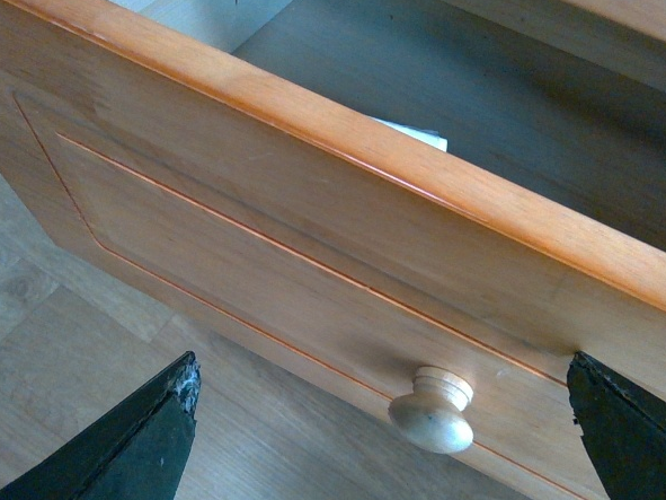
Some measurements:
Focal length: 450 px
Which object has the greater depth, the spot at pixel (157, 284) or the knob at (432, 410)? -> The spot at pixel (157, 284)
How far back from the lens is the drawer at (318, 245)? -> 109 mm
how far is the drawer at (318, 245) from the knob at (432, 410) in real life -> 52 mm
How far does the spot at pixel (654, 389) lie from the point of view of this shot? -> 92 mm
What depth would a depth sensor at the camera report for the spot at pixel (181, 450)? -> 91 mm
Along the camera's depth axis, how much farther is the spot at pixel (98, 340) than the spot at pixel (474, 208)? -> 394 mm
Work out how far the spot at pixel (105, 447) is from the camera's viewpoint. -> 71 mm
